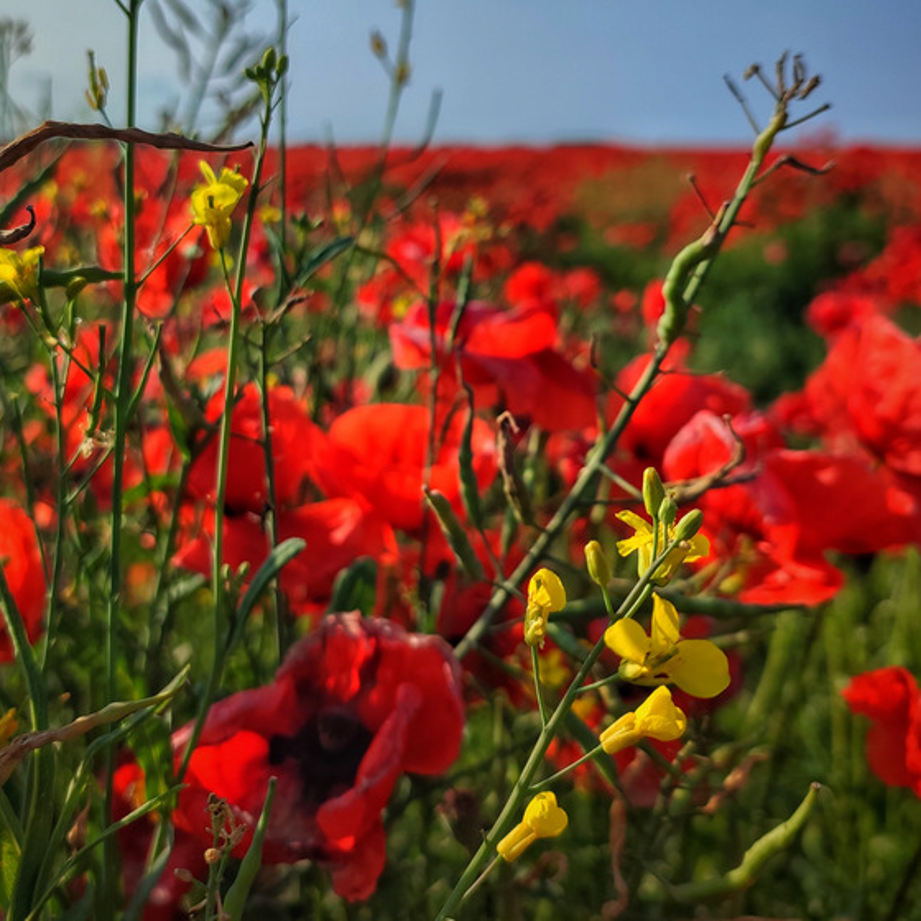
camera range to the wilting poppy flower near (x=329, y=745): 0.29 m
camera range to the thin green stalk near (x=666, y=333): 0.26 m
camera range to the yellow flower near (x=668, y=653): 0.21 m
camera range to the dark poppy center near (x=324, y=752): 0.29 m
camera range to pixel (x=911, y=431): 0.38 m
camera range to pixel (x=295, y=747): 0.29 m
